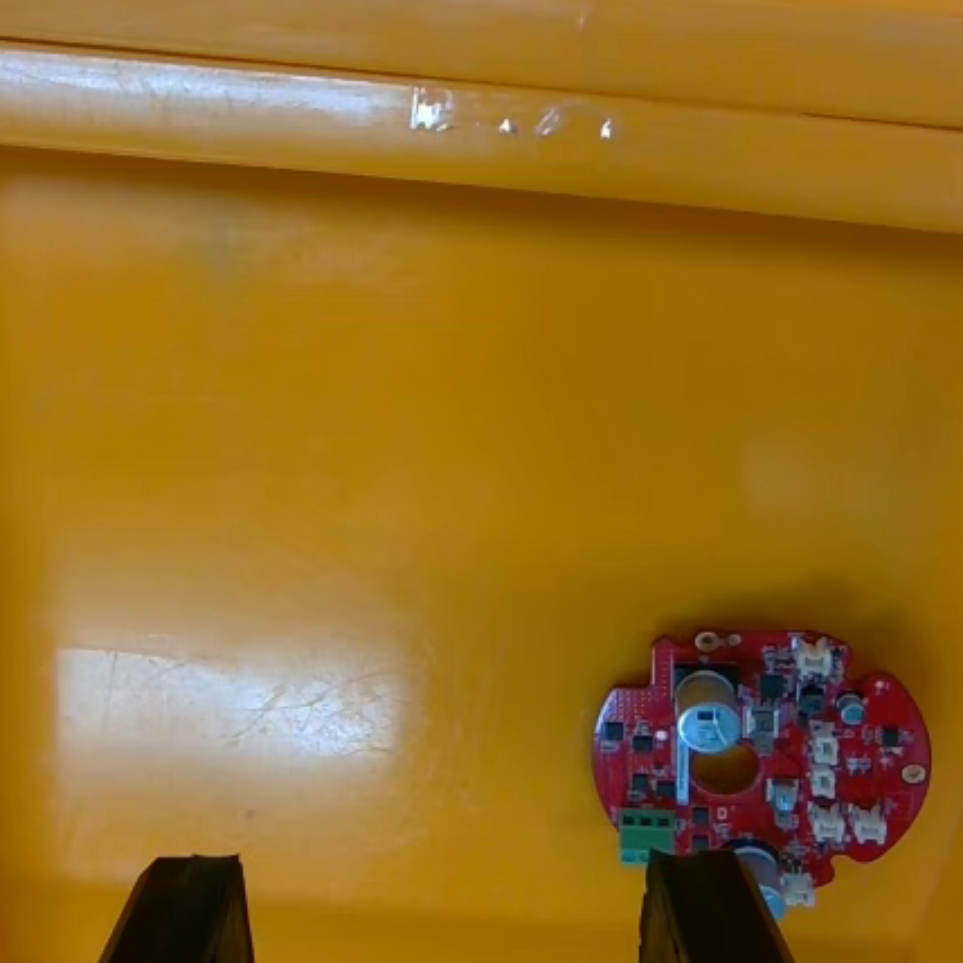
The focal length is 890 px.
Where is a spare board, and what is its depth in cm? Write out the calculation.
Pixel: (754, 757)
Edges: (600, 717), (923, 798)
Span in pixels = √((923 − 600)² + (798 − 717)²) = 333 px
True span ≈ 9.5 cm
Depth = focal length × true span / span in pixels = 890 × 9.5 / 333 = 25.4 cm
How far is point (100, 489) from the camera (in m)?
0.231
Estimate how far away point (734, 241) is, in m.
0.204
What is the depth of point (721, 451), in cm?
22.4
